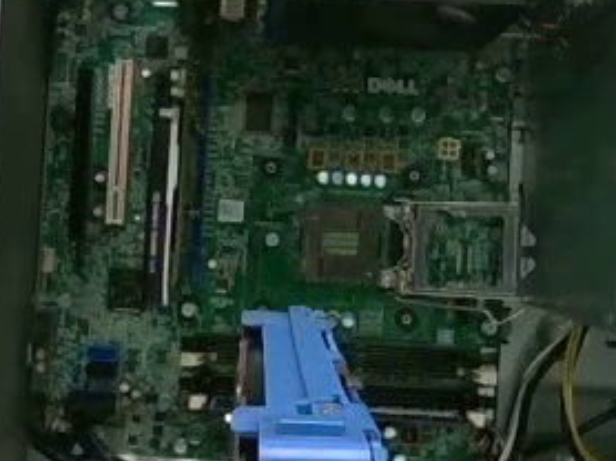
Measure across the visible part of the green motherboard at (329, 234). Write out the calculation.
Physical size ≈ 24.5 cm
Edges: (42, 214), (515, 247)
Apparent size = √((515 - 42)² + (247 - 214)²) = 474 px
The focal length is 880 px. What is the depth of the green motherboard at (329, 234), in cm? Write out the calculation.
Depth = focal length · physical size / apparent size = 880 · 24.5 / 474 = 45.5 cm
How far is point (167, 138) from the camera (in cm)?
39.5
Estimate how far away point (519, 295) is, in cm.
43.0
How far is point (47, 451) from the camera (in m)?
0.425
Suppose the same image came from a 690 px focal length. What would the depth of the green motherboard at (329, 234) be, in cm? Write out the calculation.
Depth = focal length · physical size / apparent size = 690 · 24.5 / 474 = 35.7 cm
